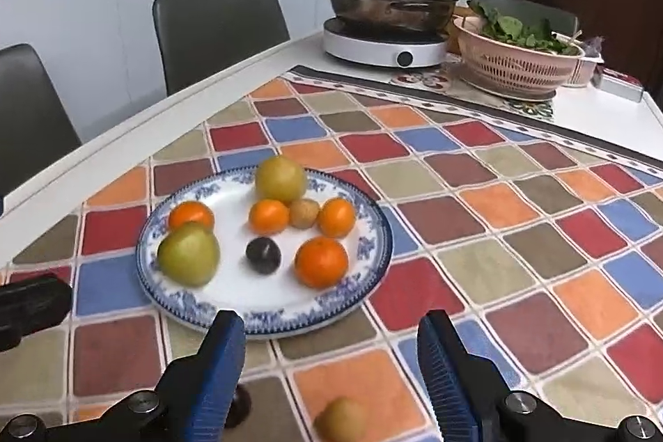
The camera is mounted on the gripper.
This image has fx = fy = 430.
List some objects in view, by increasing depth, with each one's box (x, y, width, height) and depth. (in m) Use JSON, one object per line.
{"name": "dark purple fruit", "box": [224, 385, 28, 44], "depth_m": 0.221}
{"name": "blue and white plate", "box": [136, 166, 257, 172], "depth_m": 0.304}
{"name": "orange tangerine", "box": [294, 237, 55, 53], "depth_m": 0.308}
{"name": "dark purple fruit", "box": [246, 237, 35, 38], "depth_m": 0.322}
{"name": "orange tangerine", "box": [169, 200, 45, 31], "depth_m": 0.338}
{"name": "orange tangerine", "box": [249, 199, 41, 36], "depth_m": 0.356}
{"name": "orange tangerine", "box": [317, 198, 39, 41], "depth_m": 0.358}
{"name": "pink plastic basket", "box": [458, 19, 124, 78], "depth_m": 0.614}
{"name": "white induction cooker", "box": [323, 17, 124, 52], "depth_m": 0.717}

